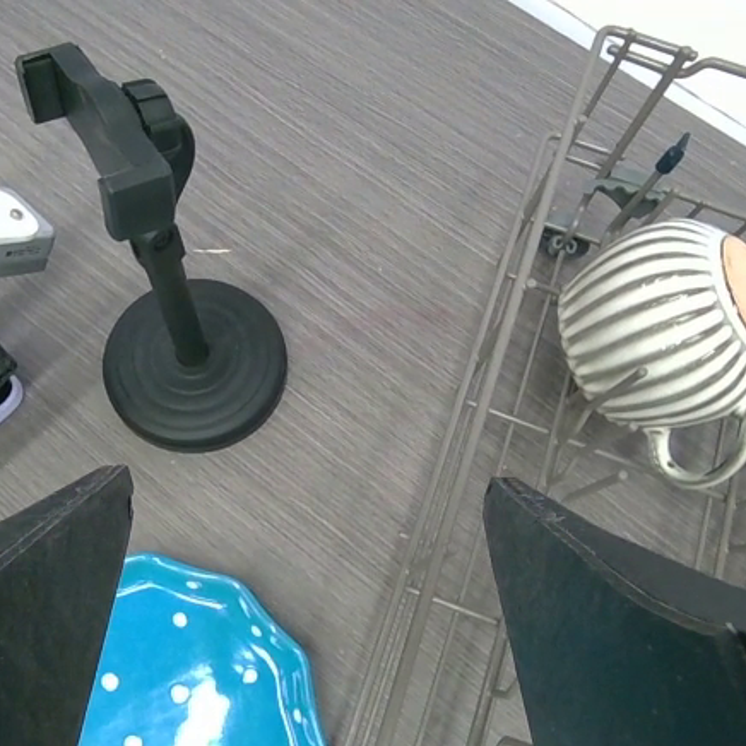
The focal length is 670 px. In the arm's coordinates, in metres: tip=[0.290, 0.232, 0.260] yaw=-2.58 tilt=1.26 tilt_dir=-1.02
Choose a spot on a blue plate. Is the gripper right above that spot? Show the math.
Blue plate: pixel (202, 731)
Where the gripper would land: (299, 604)
Error right in the image: about -0.049 m
Error up in the image: about -0.064 m
Image right, in the arm's axes = (cos(yaw), sin(yaw)) = (cos(-2.58), sin(-2.58)) = (-0.846, -0.533)
Image up, in the arm's axes = (-sin(yaw), cos(yaw)) = (0.533, -0.846)
Move = error right * image right + error up * image up = -0.049 * (-0.846, -0.533) + (-0.064) * (0.533, -0.846) = (0.007, 0.080) m
Goal = tip + move = (0.290, 0.232) + (0.007, 0.080) = (0.297, 0.312) m
Distance to move = sqrt(0.007^2 + 0.080^2) = 0.080 m
Lined up (within 0.02 m)? 0.080 >= 0.02, so no
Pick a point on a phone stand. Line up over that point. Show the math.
Phone stand: pixel (195, 363)
Where the gripper would land: (299, 604)
Error right in the image: about -0.062 m
Error up in the image: about 0.133 m
Image right, in the arm's axes = (cos(yaw), sin(yaw)) = (cos(-2.58), sin(-2.58)) = (-0.846, -0.533)
Image up, in the arm's axes = (-sin(yaw), cos(yaw)) = (0.533, -0.846)
Move = error right * image right + error up * image up = -0.062 * (-0.846, -0.533) + 0.133 * (0.533, -0.846) = (0.123, -0.079) m
Goal = tip + move = (0.290, 0.232) + (0.123, -0.079) = (0.413, 0.153) m
Distance to move = sqrt(0.123^2 + (-0.079)^2) = 0.146 m
Lined up already (within 0.02 m)? 0.146 >= 0.02, so no
